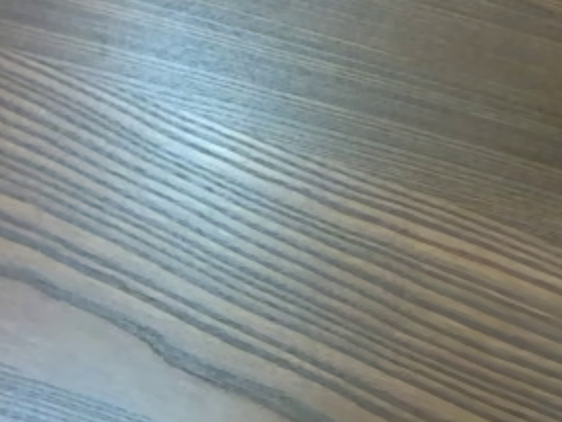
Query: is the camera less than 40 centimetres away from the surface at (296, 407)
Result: yes
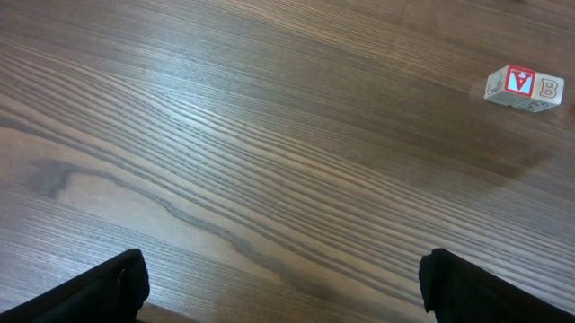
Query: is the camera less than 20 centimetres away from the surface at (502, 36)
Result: no
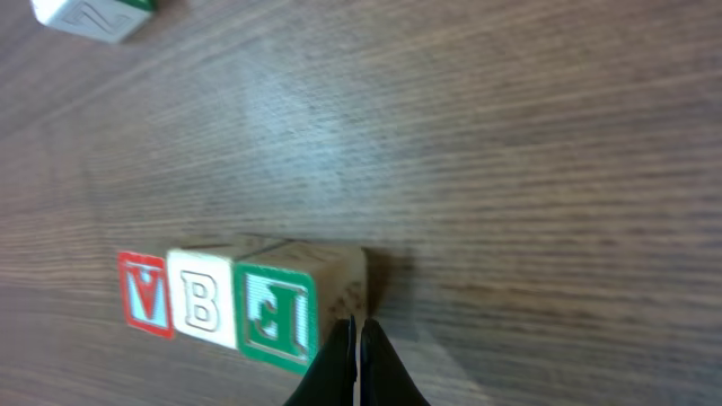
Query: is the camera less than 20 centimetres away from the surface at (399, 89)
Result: yes
